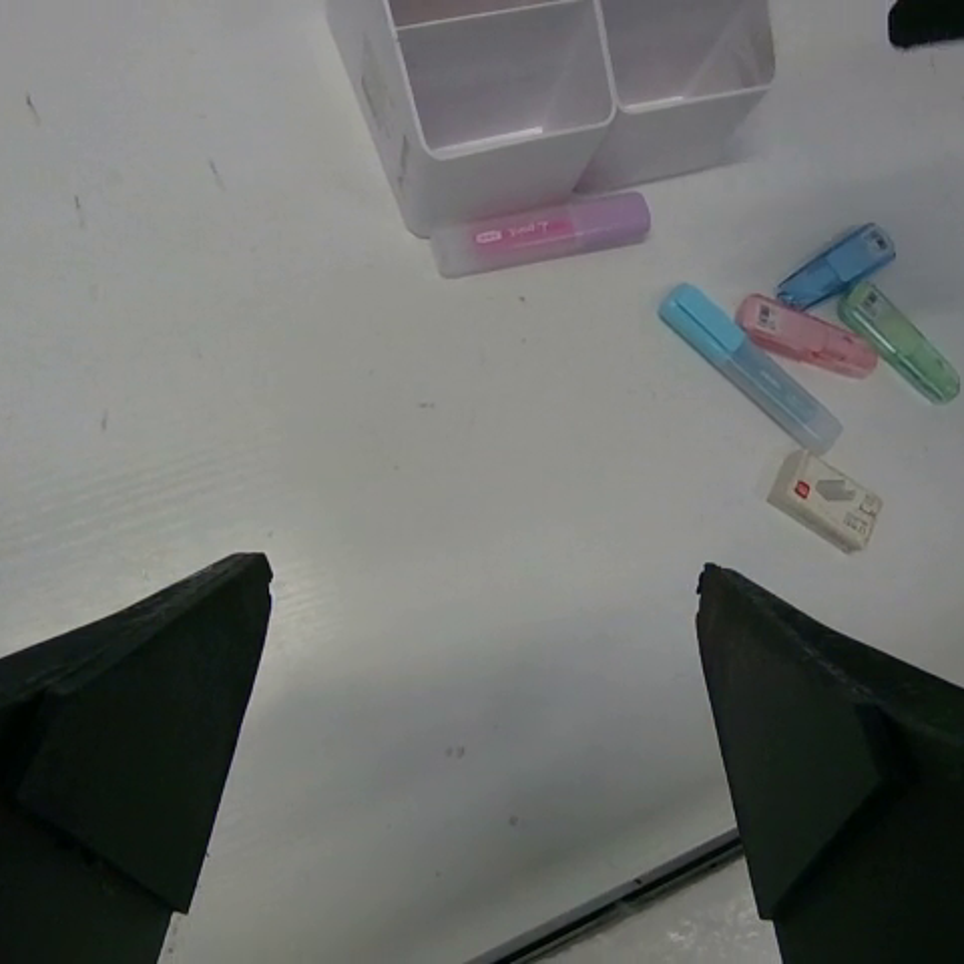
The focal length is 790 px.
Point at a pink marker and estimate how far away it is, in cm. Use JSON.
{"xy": [806, 334], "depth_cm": 42.7}
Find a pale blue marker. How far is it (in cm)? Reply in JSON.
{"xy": [748, 368], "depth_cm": 41.3}
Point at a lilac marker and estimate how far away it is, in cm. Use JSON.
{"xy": [541, 231], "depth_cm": 39.8}
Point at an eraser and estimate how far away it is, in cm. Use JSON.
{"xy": [824, 499], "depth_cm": 40.4}
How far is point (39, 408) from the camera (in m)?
0.34
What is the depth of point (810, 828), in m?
0.09
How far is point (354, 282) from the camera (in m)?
0.38
